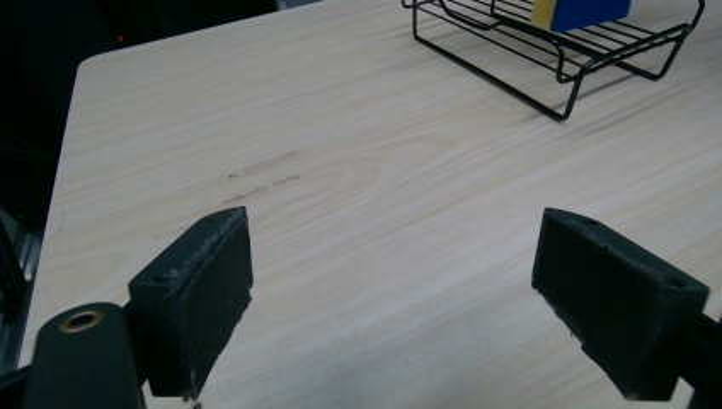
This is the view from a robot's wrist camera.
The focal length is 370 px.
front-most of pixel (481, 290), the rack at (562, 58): pixel (481, 290)
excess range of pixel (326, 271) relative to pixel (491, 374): 4cm
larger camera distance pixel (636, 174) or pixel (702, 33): pixel (702, 33)
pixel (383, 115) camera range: 30cm
